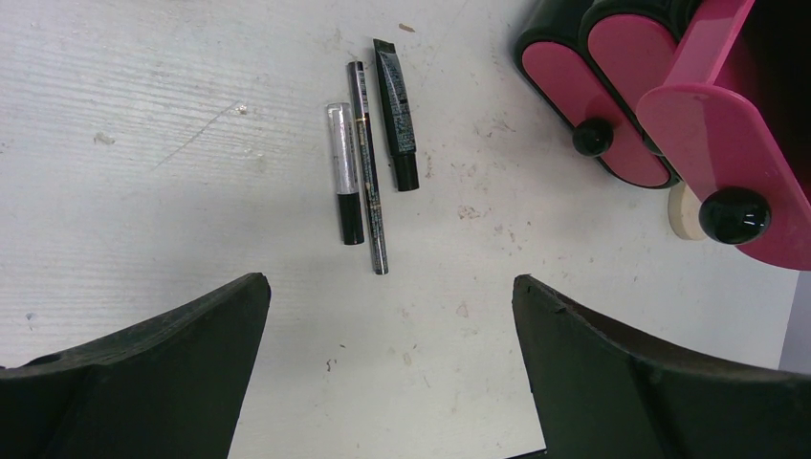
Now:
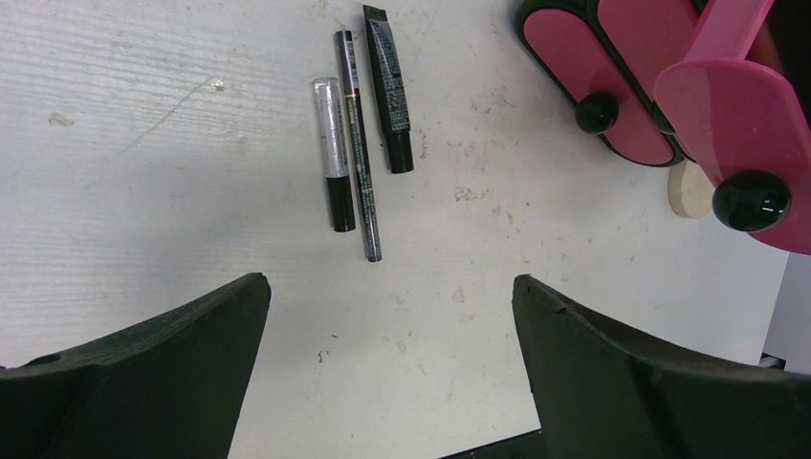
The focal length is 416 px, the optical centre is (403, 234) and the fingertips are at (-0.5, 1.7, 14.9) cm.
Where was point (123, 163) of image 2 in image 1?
[155, 177]
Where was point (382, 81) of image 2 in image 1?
[389, 107]
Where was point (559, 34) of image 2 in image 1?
[555, 65]
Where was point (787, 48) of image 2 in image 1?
[752, 76]
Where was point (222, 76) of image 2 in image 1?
[245, 102]
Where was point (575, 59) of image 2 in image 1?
[570, 87]
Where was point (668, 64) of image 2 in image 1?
[648, 89]
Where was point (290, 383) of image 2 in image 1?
[299, 390]
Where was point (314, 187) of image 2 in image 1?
[326, 203]
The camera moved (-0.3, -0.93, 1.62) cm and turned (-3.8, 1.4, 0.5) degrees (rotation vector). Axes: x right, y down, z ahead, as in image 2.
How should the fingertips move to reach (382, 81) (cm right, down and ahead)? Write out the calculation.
Match in image 1: (389, 107)
Lens distortion: small
With the camera's turn undone = (389, 107) rotated by (3.8, -1.4, -0.5) degrees = (377, 76)
Disparity in x = 377 - 382 = -5 px, too small to triangulate
Depth ~ 24.3 cm
Right of the camera = (x - centre x) * depth / focal length = (382 - 403) * 24.3 / 416 = -1.2 cm
Down from the camera = (y - centre y) * depth / focal length = (81 - 234) * 24.3 / 416 = -8.9 cm
From the fingertips = (right, down, depth) - fingertips = (-1.2, -8.9, 24.3) - (-0.5, 1.7, 14.9) = (-0.7, -10.6, 9.4) cm
Between the fingers? no
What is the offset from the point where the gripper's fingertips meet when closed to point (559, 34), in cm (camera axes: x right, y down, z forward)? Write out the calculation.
Match in image 1: (555, 65)
Lens distortion: small
With the camera's turn undone = (555, 65) rotated by (3.8, -1.4, -0.5) degrees = (546, 32)
Disparity in x = 546 - 559 = -13 px
Pixels from centre = 546 - 403 = 143 px
Depth = (focal length * move right - pixels from centre * move ahead) / disparity = (416 * (-0.3) - 143 * 1.62) / (-13) = (-124.8 - 231.66) / (-13) = -356.46 / (-13) = 27.4 cm
Right of the camera ~ 10.5 cm
Down from the camera ~ -13.4 cm
From the fingertips = (right, down, depth) - fingertips = (10.5, -13.4, 27.4) - (-0.5, 1.7, 14.9) = (11.0, -15.1, 12.5) cm
Between the fingers? no
